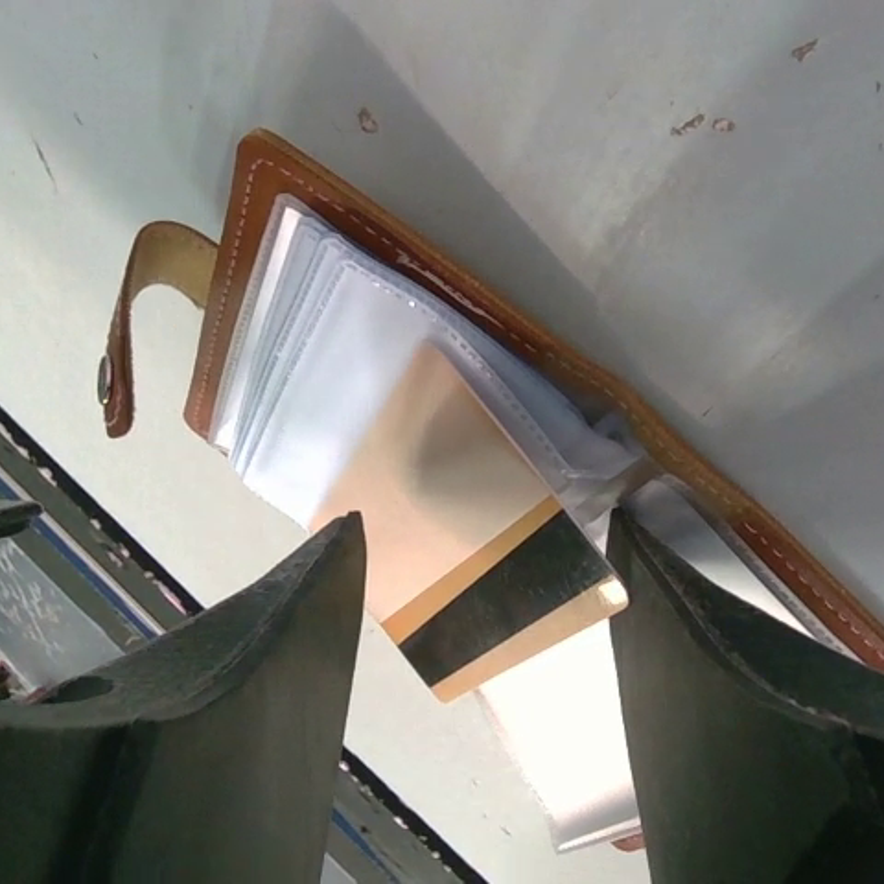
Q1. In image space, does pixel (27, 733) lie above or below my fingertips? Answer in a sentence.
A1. Pixel (27, 733) appears below the fingertips in the shot.

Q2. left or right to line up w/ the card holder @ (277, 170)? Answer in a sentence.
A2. To reach the card holder @ (277, 170), the hand has to go left.

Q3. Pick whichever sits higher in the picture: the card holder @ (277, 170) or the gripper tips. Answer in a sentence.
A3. In the picture, the card holder @ (277, 170) appears higher than the gripper tips.

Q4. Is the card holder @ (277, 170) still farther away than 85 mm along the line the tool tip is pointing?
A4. No.

